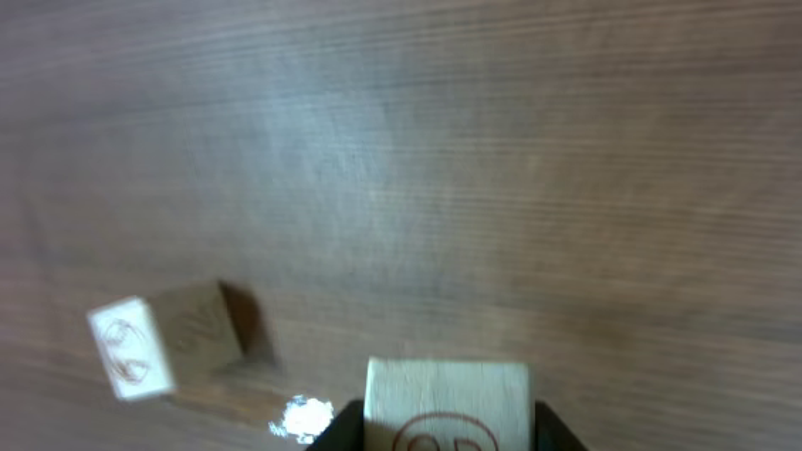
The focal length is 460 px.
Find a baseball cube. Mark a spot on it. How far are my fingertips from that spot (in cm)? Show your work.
Where the fingertips would meet: pixel (448, 423), depth: about 9.5 cm
Baseball cube: pixel (165, 338), depth: about 14.5 cm
Forward = object depth - fingertip depth = 14.5 - 9.5 = 5.0 cm
Right of the fingertips: about -9.0 cm
Down from the fingertips: about -0.8 cm
Distance = sqrt(forward^2 + right^2 + down^2) = sqrt(5.0^2 + (-9.0)^2 + (-0.8)^2) = 10.3 cm
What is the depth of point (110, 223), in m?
0.186
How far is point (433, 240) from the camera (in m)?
0.138
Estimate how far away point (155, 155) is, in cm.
17.2
